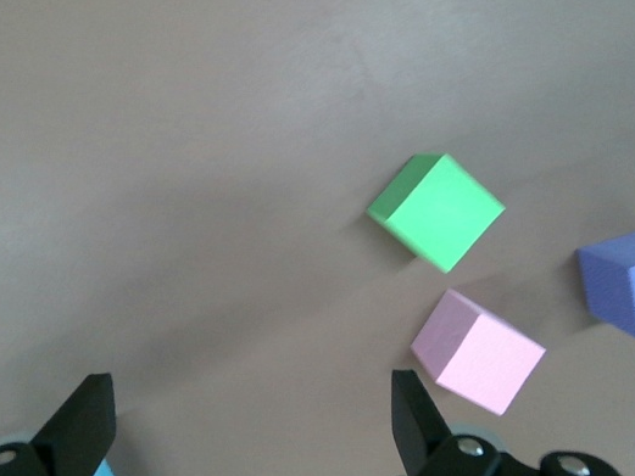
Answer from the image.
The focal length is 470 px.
gripper pushed 13 inches where it points... still short of the violet-blue cube at (629, 284)? (yes/no)
No
Tell me how to nudge the arm so it's aiming right at the green cube at (436, 211). [inches] No need to be exact. Spell it out.
Five inches to the right, then two inches up
Tell me the sideways distance I'd have to cover to line up with the violet-blue cube at (629, 284). [inches] No need to be exact. Spell it out.
Eleven inches to the right
Left or right: which way must the jaws travel to line up with the loose pink cube at (479, 351)?
Right
